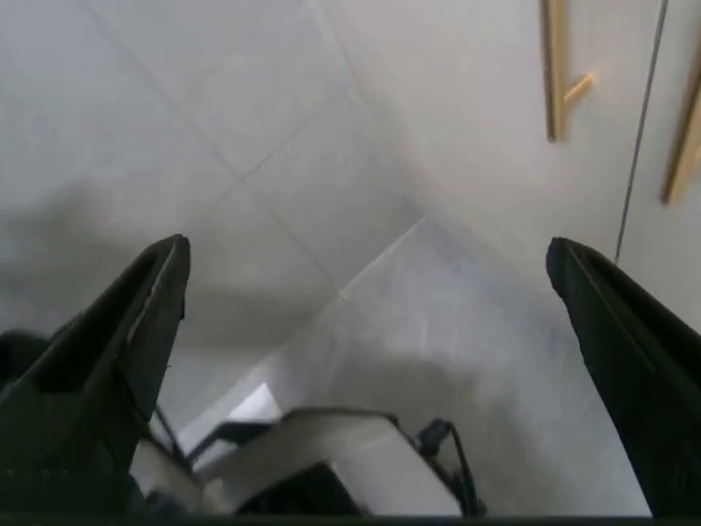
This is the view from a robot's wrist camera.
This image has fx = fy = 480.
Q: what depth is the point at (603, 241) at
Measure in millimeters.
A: It's 431 mm away.
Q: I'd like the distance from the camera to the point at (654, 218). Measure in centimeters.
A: I'd say 35.1 cm.
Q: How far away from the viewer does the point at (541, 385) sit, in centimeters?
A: Maybe 78.0 cm.
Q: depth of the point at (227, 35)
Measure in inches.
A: Maybe 21.7 in.
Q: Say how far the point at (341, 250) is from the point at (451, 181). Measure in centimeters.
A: Just about 33.0 cm.
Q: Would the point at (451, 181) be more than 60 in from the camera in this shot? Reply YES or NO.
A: NO
